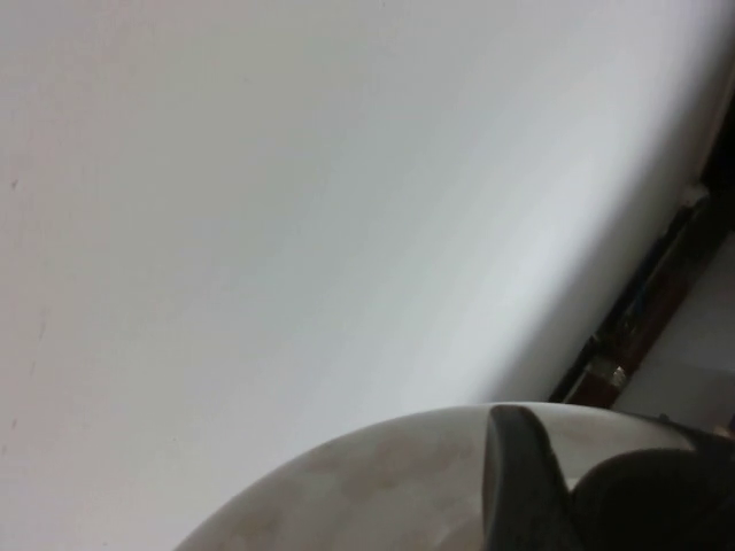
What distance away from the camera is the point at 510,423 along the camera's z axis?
4.12 inches

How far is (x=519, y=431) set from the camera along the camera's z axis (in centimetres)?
10.0
